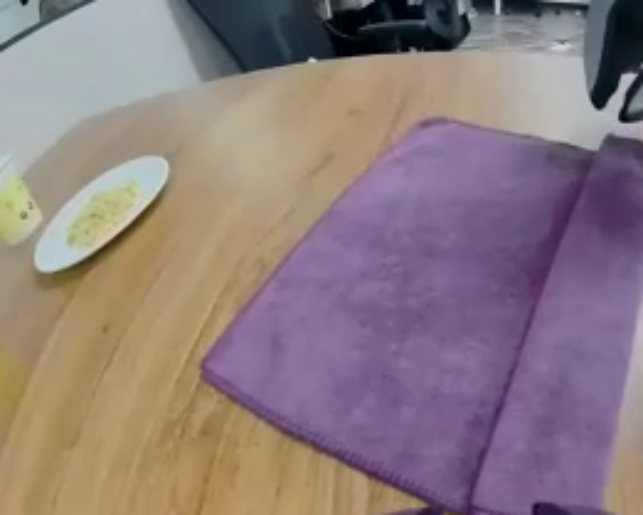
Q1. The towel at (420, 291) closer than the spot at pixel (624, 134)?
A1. yes

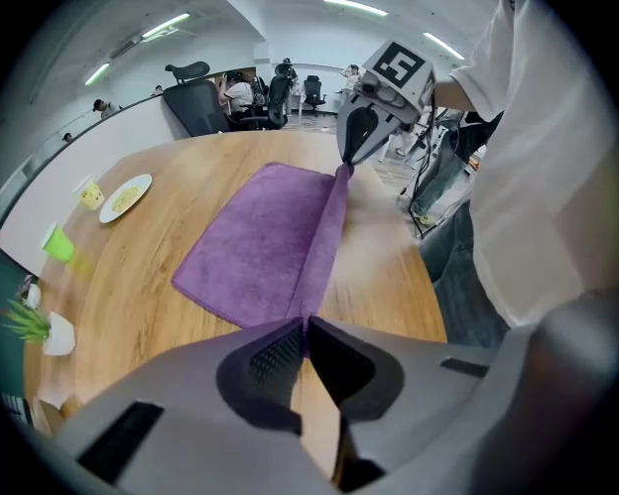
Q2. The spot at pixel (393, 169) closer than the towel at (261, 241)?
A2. no

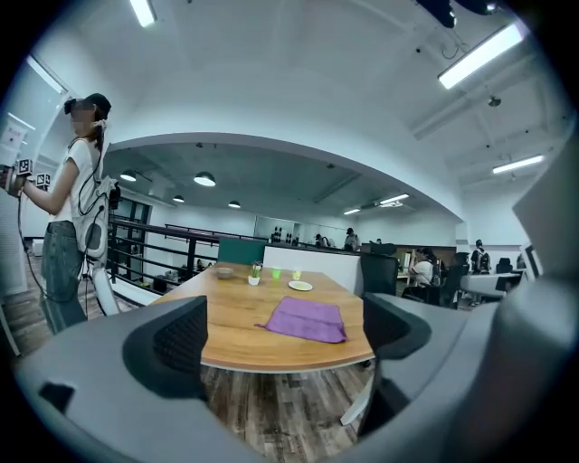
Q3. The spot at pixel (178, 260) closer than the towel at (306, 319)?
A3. no

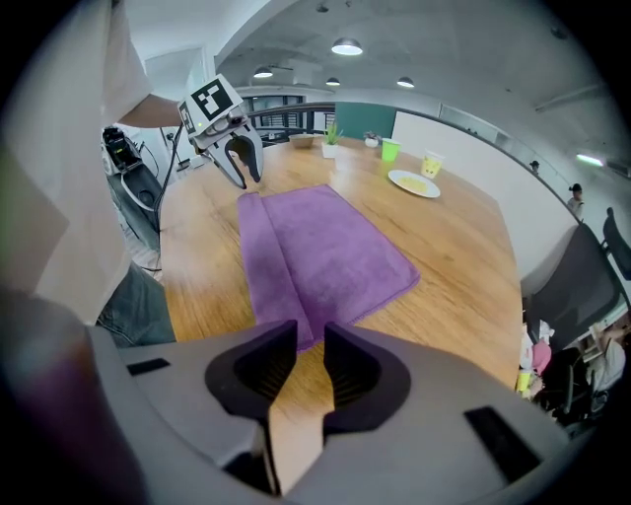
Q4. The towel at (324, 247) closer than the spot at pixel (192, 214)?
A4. yes

